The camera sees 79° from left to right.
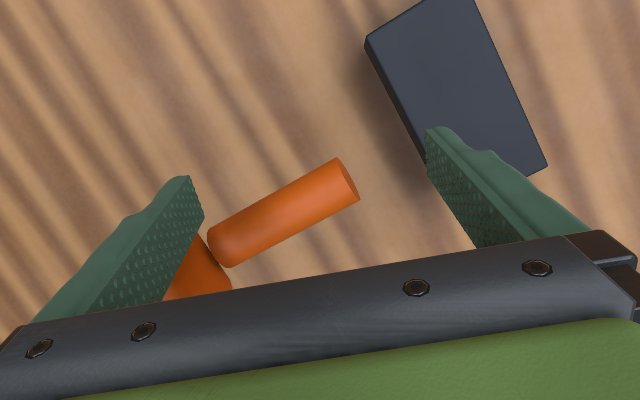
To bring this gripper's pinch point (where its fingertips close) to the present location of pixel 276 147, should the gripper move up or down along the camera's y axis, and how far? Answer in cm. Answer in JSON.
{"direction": "up", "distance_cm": 2.9}

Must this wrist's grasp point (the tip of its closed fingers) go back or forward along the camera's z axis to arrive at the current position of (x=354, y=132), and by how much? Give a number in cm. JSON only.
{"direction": "forward", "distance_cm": 10.4}

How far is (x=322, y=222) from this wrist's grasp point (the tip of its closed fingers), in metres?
0.130

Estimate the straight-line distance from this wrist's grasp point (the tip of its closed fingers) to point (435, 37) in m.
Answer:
0.110

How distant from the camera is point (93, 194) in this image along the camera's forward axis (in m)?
0.322

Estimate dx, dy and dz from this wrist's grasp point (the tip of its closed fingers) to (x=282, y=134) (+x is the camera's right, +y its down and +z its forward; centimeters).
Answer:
(-2.3, -3.8, 10.9)

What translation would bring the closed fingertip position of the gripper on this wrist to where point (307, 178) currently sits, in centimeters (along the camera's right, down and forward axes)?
(-0.1, 0.1, 1.3)

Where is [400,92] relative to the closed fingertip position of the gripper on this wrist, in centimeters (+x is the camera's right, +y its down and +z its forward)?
(5.2, -5.1, 4.1)

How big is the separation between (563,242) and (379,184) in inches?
8.99

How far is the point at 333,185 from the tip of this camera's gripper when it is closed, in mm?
14

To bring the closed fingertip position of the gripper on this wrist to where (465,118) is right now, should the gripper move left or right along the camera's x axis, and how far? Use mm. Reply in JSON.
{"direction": "right", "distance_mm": 90}

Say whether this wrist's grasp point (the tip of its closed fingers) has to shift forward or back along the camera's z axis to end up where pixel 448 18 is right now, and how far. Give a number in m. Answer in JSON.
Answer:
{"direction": "forward", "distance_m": 0.028}

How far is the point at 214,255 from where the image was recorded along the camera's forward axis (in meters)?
0.207

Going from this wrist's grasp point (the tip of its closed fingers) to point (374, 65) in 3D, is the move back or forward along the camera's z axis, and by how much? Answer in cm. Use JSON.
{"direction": "forward", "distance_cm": 7.4}

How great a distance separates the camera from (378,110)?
283mm

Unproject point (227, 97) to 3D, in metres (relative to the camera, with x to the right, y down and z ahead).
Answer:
(-0.069, -0.077, 0.290)

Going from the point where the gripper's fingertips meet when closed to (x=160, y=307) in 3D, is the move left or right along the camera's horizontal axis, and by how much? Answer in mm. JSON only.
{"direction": "left", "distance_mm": 27}

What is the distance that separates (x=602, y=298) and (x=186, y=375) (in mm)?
65

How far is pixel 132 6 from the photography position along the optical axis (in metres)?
0.278

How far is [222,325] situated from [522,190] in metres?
0.090
